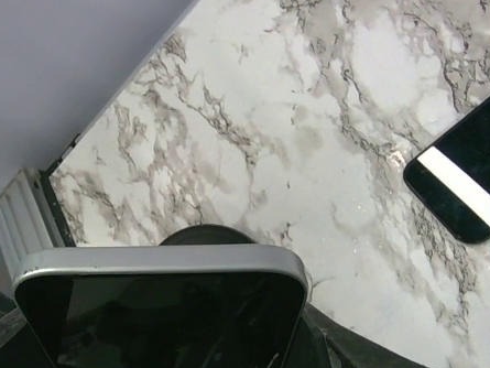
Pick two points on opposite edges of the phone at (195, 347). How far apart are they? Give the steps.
Real size: about 6.9 cm
Endpoints: (47, 351), (289, 346)
Size in the image = sqrt((289 - 47)^2 + (351 - 346)^2) = 242 px
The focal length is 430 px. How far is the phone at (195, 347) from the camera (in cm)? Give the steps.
Distance = focal length * real size / size in the image = 430 * 6.9 / 242 = 12.3 cm
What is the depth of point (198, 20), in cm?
43.2
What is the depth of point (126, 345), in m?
0.118
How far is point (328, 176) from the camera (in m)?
0.339
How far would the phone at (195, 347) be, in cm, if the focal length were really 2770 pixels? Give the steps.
Distance = focal length * real size / size in the image = 2770 * 6.9 / 242 = 79.0 cm
